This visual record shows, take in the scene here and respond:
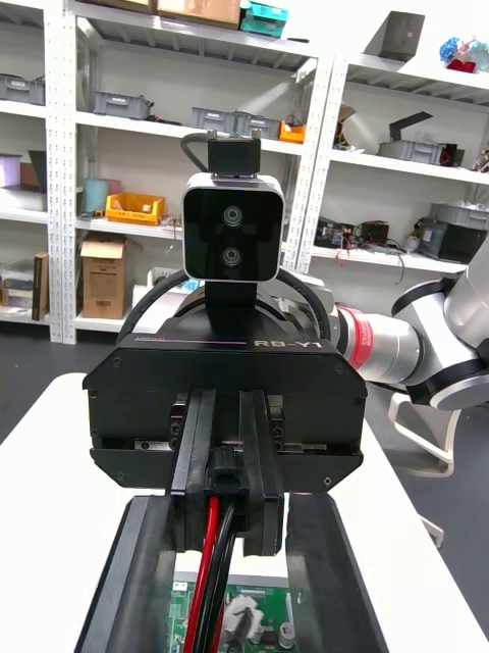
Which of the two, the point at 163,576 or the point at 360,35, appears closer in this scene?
the point at 163,576

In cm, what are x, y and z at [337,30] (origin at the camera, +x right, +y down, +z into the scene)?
(54.0, -164.7, 220.7)

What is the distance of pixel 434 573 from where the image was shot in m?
0.551

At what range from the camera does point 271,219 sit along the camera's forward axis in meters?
0.170

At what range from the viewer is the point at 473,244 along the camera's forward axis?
2575mm

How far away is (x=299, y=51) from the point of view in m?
2.087

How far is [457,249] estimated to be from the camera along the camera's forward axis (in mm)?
2609

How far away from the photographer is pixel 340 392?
16.6 centimetres

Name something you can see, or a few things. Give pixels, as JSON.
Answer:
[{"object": "wires", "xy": [209, 541]}]

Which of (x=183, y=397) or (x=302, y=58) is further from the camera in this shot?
(x=302, y=58)

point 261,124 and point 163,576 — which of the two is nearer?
point 163,576

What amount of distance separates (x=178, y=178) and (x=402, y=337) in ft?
8.460

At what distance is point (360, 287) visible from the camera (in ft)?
9.488

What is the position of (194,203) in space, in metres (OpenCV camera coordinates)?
(-0.020, -0.051, 0.167)

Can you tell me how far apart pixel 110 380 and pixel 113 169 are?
9.178 ft

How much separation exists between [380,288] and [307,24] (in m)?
1.692

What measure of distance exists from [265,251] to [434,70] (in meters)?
2.613

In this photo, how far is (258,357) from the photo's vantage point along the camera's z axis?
0.537 feet
